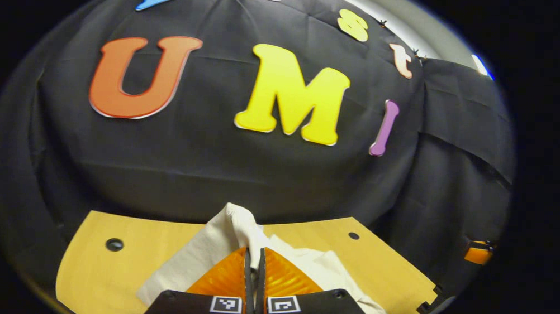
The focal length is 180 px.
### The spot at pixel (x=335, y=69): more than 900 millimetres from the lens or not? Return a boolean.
false

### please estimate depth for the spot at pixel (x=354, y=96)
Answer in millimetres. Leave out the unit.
554

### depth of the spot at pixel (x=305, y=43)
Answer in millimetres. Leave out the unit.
447

